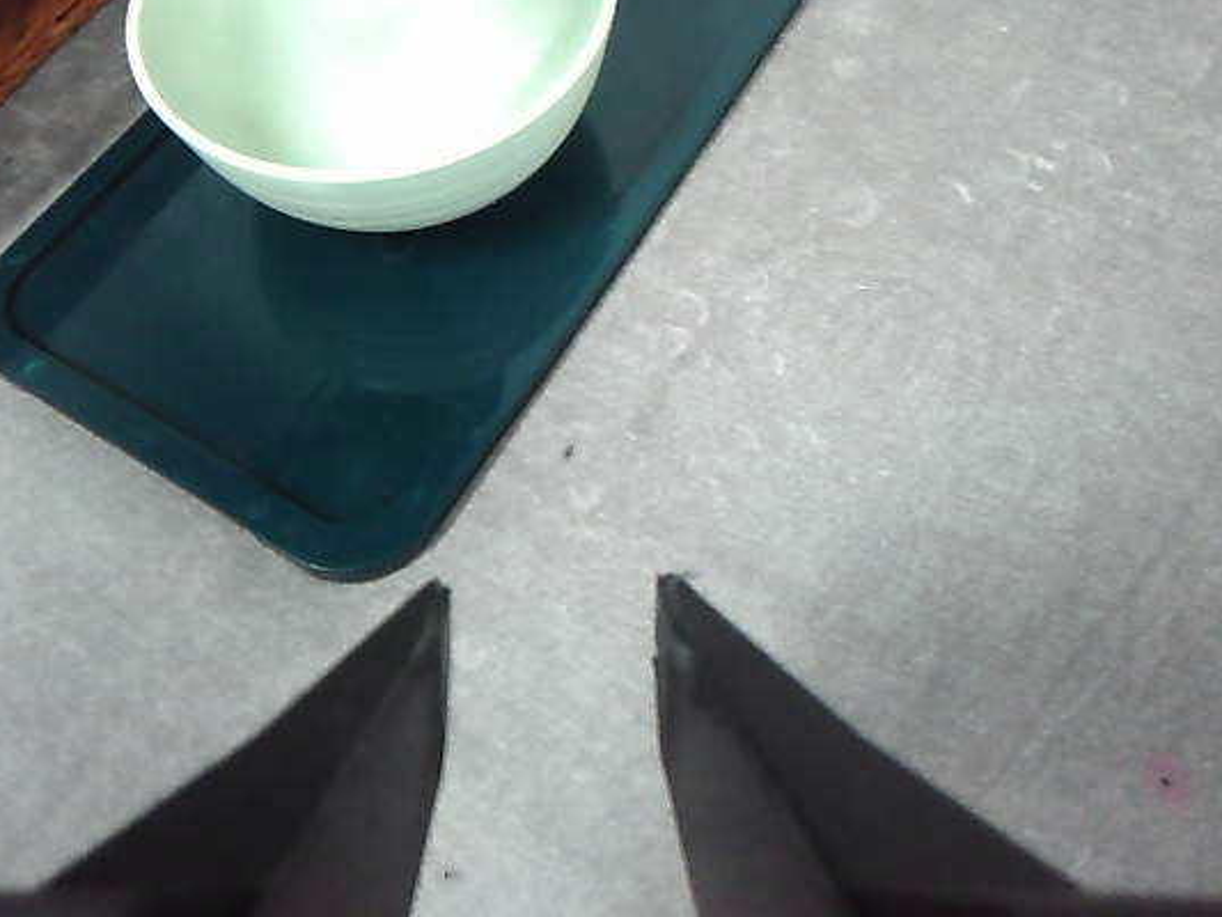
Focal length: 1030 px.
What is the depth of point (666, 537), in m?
0.269
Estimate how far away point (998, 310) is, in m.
0.293
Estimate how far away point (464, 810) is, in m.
0.241
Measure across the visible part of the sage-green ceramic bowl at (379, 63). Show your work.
True size ≈ 12.6 cm
Opposite edges: (138, 84), (614, 0)
Size in pixels = √((614 − 138)² + (84 − 0)²) = 483 px
